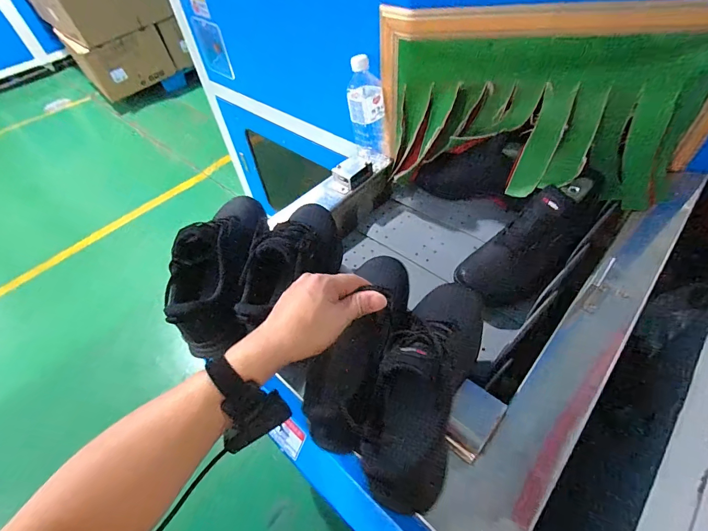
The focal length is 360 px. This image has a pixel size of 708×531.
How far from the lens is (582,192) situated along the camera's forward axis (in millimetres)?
585

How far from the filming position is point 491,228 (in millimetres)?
709

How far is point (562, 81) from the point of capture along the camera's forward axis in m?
0.63

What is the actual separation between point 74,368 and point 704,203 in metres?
2.66

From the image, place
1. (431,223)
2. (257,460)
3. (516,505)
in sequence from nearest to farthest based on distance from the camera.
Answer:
(516,505) < (431,223) < (257,460)

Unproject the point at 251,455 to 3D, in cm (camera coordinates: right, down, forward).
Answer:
(-32.2, 59.6, 113.5)

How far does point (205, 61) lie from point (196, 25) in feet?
0.35

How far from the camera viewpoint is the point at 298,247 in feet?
1.64

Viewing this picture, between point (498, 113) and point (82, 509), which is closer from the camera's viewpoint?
point (82, 509)

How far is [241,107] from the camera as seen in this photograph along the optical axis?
1299mm

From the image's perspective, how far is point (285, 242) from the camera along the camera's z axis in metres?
0.50

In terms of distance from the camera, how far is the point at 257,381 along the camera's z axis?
13.56 inches

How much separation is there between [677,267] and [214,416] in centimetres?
160.7

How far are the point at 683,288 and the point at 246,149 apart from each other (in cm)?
166.4

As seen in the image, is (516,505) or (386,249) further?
(386,249)

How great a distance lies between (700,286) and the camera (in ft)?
3.97

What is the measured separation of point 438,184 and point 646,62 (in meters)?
0.38

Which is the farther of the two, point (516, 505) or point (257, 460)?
point (257, 460)

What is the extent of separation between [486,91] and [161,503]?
2.506 ft

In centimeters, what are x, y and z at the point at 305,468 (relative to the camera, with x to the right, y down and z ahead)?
(-6.9, 28.8, 51.3)

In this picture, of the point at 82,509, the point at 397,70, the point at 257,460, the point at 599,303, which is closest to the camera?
the point at 82,509

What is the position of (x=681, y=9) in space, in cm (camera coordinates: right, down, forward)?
(51.1, -40.0, 56.4)

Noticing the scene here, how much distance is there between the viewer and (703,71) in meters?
0.57
